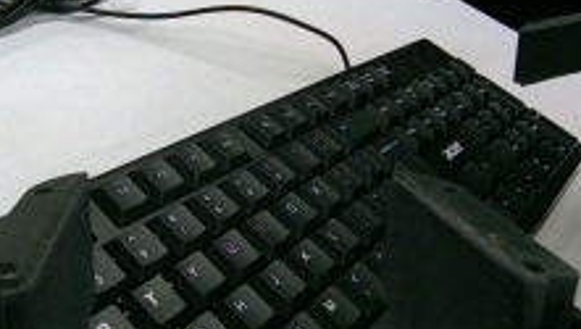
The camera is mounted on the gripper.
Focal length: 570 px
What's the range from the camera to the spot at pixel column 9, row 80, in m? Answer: 0.254 meters
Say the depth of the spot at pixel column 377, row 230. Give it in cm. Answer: 24.5 centimeters
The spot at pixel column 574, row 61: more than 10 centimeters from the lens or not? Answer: yes
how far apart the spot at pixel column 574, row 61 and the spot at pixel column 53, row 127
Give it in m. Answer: 0.223 meters
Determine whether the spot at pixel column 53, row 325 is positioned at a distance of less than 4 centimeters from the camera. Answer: no
